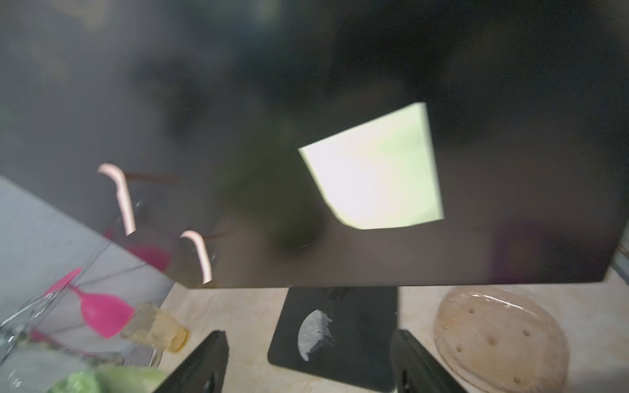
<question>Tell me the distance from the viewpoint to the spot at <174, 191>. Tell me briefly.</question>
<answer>The spot at <174, 191> is at a depth of 21.3 centimetres.</answer>
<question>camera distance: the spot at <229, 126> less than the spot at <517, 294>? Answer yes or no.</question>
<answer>Yes.</answer>
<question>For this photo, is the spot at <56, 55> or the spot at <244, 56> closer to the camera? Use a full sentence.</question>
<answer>Between the spot at <244, 56> and the spot at <56, 55>, the nearer to the camera turns out to be the spot at <244, 56>.</answer>
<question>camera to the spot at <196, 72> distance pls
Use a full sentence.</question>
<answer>From the lens, the spot at <196, 72> is about 12.8 centimetres away.</answer>
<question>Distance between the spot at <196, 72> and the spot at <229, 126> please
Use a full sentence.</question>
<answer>The Euclidean distance from the spot at <196, 72> to the spot at <229, 126> measures 3.3 centimetres.</answer>
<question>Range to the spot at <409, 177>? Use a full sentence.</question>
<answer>The distance from the camera to the spot at <409, 177> is 13.7 centimetres.</answer>
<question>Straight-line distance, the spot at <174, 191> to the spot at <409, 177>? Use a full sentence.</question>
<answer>From the spot at <174, 191> to the spot at <409, 177> it is 20.7 centimetres.</answer>
